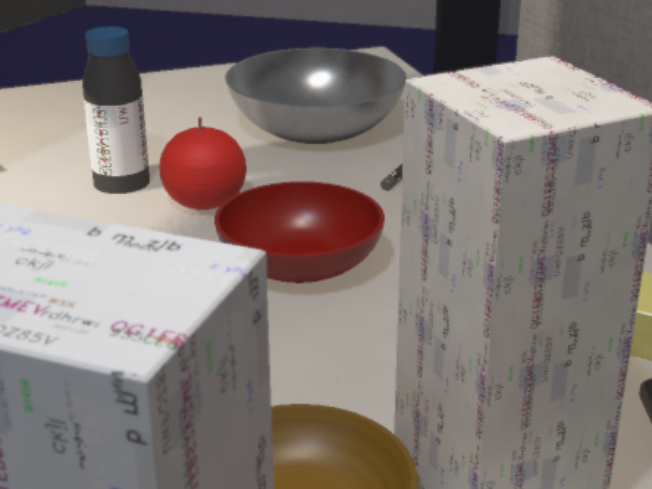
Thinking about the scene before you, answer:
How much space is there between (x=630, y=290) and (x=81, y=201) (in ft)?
1.57

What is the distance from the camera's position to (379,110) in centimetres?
87.7

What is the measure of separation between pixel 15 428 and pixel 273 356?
0.40 m

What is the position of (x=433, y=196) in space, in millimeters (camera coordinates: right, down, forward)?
(44, -20, 443)

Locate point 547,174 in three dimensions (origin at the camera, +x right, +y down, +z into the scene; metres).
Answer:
(0.082, -0.026, 0.401)

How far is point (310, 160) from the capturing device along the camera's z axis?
2.881 ft

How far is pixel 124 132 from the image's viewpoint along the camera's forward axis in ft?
2.63

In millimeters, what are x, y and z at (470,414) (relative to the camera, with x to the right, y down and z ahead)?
(60, 71, 452)

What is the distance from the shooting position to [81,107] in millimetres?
987

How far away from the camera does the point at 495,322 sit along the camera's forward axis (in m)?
0.42

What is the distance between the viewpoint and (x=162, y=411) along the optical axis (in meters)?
0.21

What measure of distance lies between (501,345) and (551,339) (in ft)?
0.08

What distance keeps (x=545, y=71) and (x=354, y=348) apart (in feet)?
0.77

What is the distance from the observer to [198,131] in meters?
0.78

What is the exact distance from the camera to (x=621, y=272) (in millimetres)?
441

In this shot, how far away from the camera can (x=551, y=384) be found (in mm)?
451
